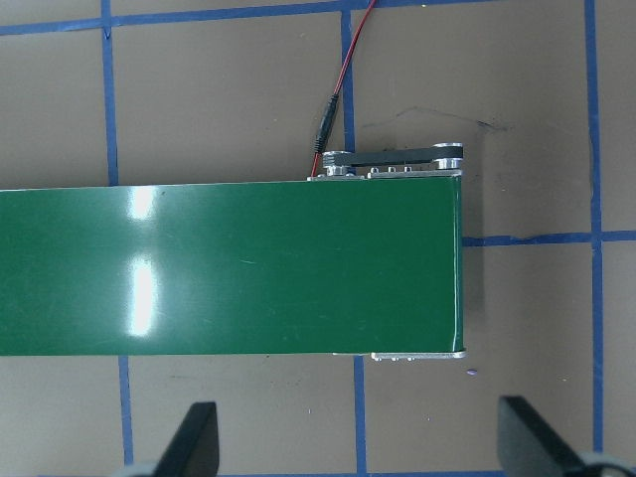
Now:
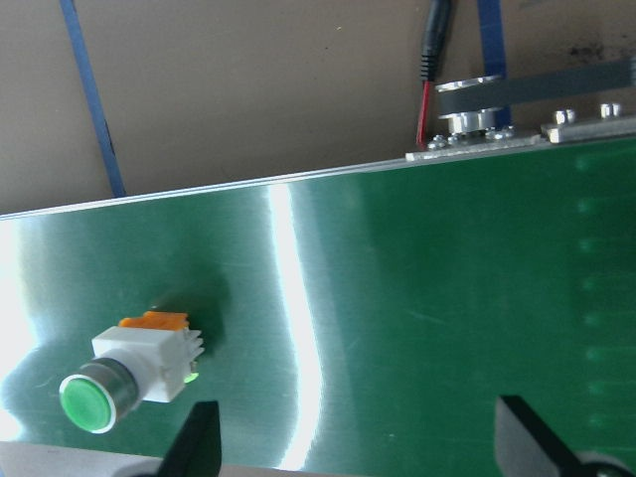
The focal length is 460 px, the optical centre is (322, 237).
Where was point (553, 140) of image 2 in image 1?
[368, 177]
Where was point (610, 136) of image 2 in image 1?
[390, 178]
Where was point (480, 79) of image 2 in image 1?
[342, 152]
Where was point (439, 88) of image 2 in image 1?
[324, 154]
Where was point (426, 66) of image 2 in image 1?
[318, 145]
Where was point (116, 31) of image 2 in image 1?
[138, 96]
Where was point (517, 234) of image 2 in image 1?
[353, 218]
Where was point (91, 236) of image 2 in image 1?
[116, 205]
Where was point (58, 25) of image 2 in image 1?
[97, 84]
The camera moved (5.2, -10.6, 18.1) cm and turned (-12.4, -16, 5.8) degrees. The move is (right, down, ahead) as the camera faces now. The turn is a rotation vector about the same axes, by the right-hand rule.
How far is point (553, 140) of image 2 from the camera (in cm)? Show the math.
In image 1: (368, 177)
Lens distortion: small
Corrected for the turn = (368, 177) rotated by (12.4, 16, -5.8) degrees = (499, 50)
Shift in y = 50 − 140 = -90 px
Pixels from centre = 50 − 237 = -187 px
Depth = (focal length × move down − pixels from centre × move ahead) ÷ shift = (460 × (-10.6) − (-187) × 18.1) ÷ (-90) = (-4876 − (-3384.7)) ÷ (-90) = -1491.3 ÷ (-90) = 16.6 cm
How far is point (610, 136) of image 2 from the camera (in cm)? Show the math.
In image 1: (390, 178)
Lens distortion: small
Corrected for the turn = (390, 178) rotated by (12.4, 16, -5.8) degrees = (526, 47)
Shift in y = 47 − 136 = -89 px
Pixels from centre = 47 − 237 = -190 px
Depth = (focal length × move down − pixels from centre × move ahead) ÷ shift = (460 × (-10.6) − (-190) × 18.1) ÷ (-89) = (-4876 − (-3439)) ÷ (-89) = -1437 ÷ (-89) = 16.1 cm
